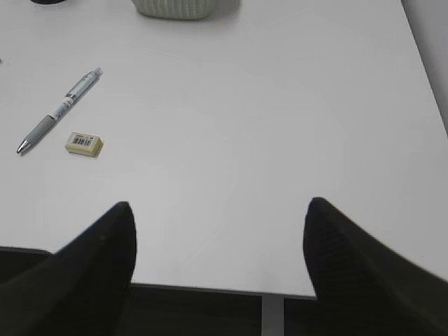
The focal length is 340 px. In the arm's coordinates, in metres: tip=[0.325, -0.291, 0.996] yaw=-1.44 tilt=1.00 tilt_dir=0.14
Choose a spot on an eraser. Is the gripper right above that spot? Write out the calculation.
Eraser: pixel (83, 143)
Going straight down, the gripper lands at: (222, 318)
Offset right in the picture: about -0.150 m
Offset up in the picture: about 0.176 m
Picture right, in the arm's axes = (cos(yaw), sin(yaw)) = (cos(-1.44), sin(-1.44)) = (0.130, -0.991)
Picture up, in the arm's axes = (-sin(yaw), cos(yaw)) = (0.991, 0.130)
Move = offset right * picture right + offset up * picture up = -0.150 * (0.130, -0.991) + 0.176 * (0.991, 0.130) = (0.155, 0.172) m
New position = tip + move = (0.325, -0.291) + (0.155, 0.172) = (0.480, -0.119) m
Distance to move = sqrt(0.155^2 + 0.172^2) = 0.232 m
Lined up (within 0.02 m)? 0.232 >= 0.02, so no
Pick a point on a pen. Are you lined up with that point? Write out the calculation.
Pen: pixel (61, 111)
Going straight down, the gripper lands at: (222, 318)
Offset right in the picture: about -0.188 m
Offset up in the picture: about 0.226 m
Picture right, in the arm's axes = (cos(yaw), sin(yaw)) = (cos(-1.44), sin(-1.44)) = (0.130, -0.991)
Picture up, in the arm's axes = (-sin(yaw), cos(yaw)) = (0.991, 0.130)
Move = offset right * picture right + offset up * picture up = -0.188 * (0.130, -0.991) + 0.226 * (0.991, 0.130) = (0.200, 0.216) m
New position = tip + move = (0.325, -0.291) + (0.200, 0.216) = (0.525, -0.075) m
Distance to move = sqrt(0.200^2 + 0.216^2) = 0.294 m
Lined up (within 0.02 m)? 0.294 >= 0.02, so no
